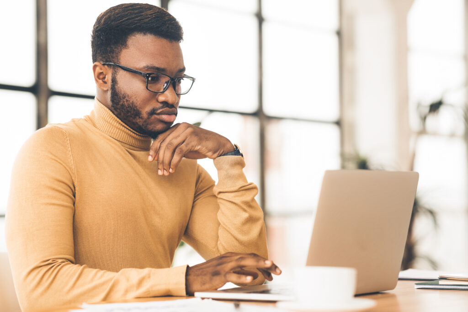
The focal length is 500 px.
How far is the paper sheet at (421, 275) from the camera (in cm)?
159.2
